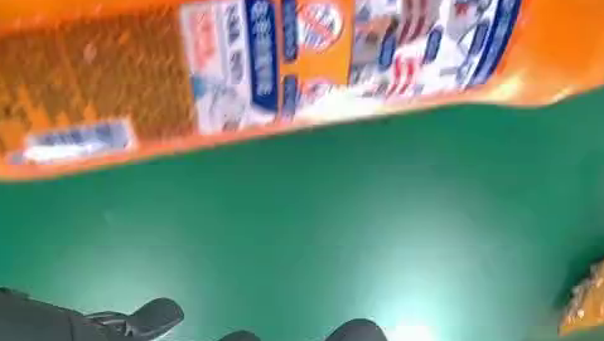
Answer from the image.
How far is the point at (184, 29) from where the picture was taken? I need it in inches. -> 5.5 inches.
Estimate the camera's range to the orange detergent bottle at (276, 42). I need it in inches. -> 5.9 inches.
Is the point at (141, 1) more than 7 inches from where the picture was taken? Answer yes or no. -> No.
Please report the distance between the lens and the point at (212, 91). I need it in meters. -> 0.157 meters.
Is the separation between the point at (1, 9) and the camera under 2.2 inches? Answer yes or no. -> No.
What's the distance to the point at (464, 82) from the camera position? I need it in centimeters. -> 18.2 centimeters.
